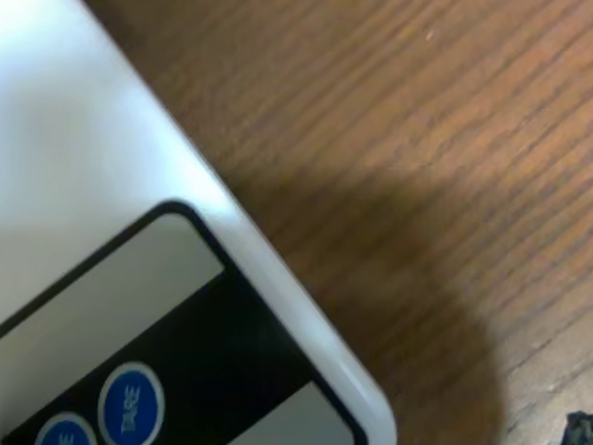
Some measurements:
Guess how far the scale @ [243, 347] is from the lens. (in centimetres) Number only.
9.5

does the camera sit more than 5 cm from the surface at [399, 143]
Yes.

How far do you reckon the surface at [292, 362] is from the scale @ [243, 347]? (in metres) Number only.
0.009

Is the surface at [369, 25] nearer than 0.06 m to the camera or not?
No.

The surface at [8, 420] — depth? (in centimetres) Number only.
9.3

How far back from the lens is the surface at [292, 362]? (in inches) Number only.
3.8

